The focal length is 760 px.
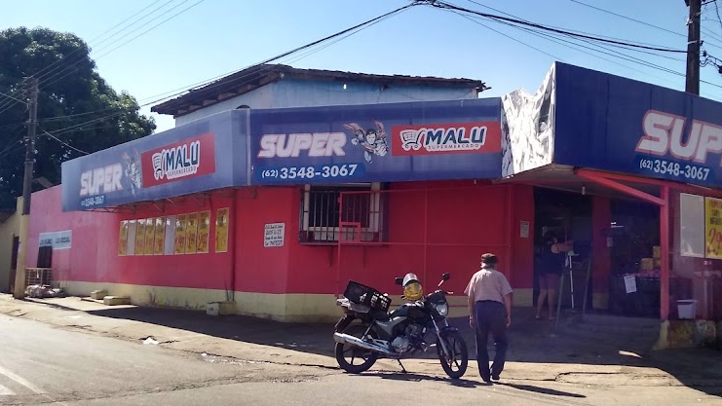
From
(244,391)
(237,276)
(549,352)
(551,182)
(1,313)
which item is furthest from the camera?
(1,313)

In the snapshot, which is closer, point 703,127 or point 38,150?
point 703,127

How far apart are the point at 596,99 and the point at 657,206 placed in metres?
4.92

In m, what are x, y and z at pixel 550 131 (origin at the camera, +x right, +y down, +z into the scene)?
(2.82, -1.06, 11.15)

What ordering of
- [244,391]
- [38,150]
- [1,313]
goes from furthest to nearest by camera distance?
1. [38,150]
2. [1,313]
3. [244,391]

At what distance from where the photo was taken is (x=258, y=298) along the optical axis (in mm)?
16588

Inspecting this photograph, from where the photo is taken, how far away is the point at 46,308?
73.2 ft

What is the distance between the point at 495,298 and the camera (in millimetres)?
9961

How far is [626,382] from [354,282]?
12.7 ft

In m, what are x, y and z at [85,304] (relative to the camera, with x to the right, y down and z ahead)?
(-8.07, 2.96, 22.99)

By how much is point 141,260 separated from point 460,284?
10.5 meters

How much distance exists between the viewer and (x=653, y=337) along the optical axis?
41.7ft

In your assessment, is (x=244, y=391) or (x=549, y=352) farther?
(x=549, y=352)

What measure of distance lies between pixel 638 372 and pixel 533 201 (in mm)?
5933

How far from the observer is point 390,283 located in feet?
51.5

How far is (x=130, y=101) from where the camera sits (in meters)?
43.7

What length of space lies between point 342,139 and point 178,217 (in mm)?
7336

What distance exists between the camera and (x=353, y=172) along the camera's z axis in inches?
576

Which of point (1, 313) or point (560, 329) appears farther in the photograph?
point (1, 313)

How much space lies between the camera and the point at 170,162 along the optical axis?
719 inches

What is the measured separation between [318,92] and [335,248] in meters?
8.03

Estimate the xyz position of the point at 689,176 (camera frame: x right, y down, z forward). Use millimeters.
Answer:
(5448, -432, 12320)

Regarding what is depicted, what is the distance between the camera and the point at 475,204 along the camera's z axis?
50.6 feet
